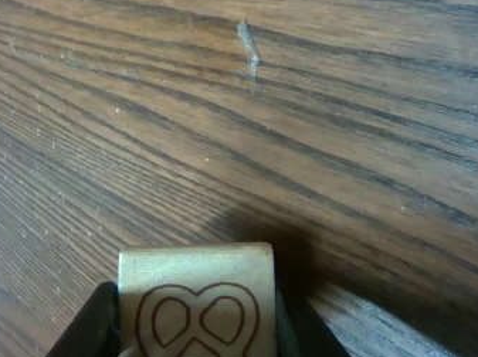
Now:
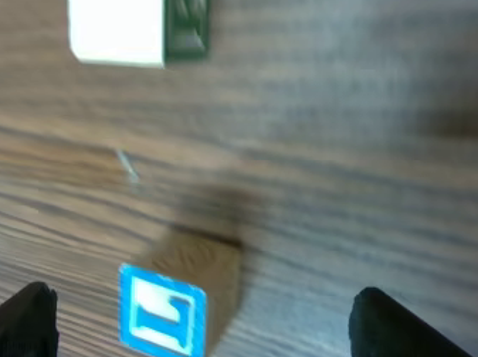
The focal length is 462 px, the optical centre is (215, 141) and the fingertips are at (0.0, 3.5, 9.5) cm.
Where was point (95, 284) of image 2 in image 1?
[180, 223]
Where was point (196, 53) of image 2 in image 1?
out of view
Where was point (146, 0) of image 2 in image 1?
out of view
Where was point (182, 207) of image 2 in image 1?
[312, 114]
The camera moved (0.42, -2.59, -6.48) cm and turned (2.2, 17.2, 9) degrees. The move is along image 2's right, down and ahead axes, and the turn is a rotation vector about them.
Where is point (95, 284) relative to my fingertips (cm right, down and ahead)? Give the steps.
In image 1: (180, 223)
Lens distortion: small
Corrected for the turn = (180, 223) rotated by (-2.2, -17.2, -9) degrees = (49, 264)
Parallax in x = 49 - 95 = -46 px
Pixels from centre = 49 - 215 = -166 px
Depth = (focal length * move right - pixels from centre * move ahead) / parallax = (462 * 0.42 - (-166) * (-6.48)) / (-46) = (194.04 - 1075.68) / (-46) = -881.64 / (-46) = 19.2 cm
Right of the camera = (x - centre x) * depth / focal length = (95 - 215) * 19.2 / 462 = -5.0 cm
Down from the camera = (y - centre y) * depth / focal length = (284 - 141) * 19.2 / 462 = 5.9 cm
Offset = (right, down, depth) - fingertips = (-5.0, 5.9, 19.2) - (0.0, 3.5, 9.5) = (-5.0, 2.4, 9.7) cm
Between the fingers? no
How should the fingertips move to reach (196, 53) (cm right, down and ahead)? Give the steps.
In image 1: out of view, so can't triangulate
Depth by eye ~ 14.3 cm
Right of the camera = (x - centre x) * depth / focal length = (196 - 215) * 14.3 / 462 = -0.6 cm
Down from the camera = (y - centre y) * depth / focal length = (53 - 141) * 14.3 / 462 = -2.7 cm
Offset = (right, down, depth) - fingertips = (-0.6, -2.7, 14.3) - (0.0, 3.5, 9.5) = (-0.6, -6.2, 4.8) cm
Between the fingers? no
